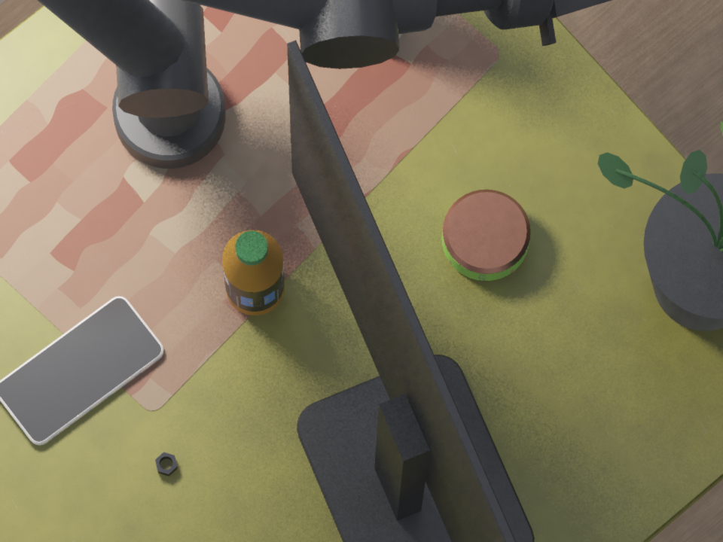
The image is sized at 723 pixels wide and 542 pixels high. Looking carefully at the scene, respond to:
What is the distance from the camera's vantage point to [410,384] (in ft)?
8.904

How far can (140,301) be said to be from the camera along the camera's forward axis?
3076 millimetres

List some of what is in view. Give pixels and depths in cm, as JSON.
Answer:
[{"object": "phone", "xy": [79, 370], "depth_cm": 304.9}, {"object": "can", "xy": [486, 235], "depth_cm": 306.2}]

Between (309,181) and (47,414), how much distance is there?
0.378m

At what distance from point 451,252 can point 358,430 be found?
0.194 meters

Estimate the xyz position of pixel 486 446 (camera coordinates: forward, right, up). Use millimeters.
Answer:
(3031, 119, -168)

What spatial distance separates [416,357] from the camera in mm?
2603

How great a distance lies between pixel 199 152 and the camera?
10.135 feet

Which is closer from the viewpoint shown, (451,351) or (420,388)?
(420,388)

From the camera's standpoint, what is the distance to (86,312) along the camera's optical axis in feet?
10.081

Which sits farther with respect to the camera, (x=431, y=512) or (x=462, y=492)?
(x=431, y=512)

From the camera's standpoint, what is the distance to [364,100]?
10.280ft

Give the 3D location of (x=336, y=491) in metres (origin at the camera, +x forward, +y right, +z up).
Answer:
(3.018, -0.024, -0.210)

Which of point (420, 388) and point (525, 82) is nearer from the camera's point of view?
point (420, 388)

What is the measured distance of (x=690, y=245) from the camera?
9.726ft

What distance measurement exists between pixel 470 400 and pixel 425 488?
3.79 inches

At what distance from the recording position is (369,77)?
10.301 ft

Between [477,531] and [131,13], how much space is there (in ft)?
1.822
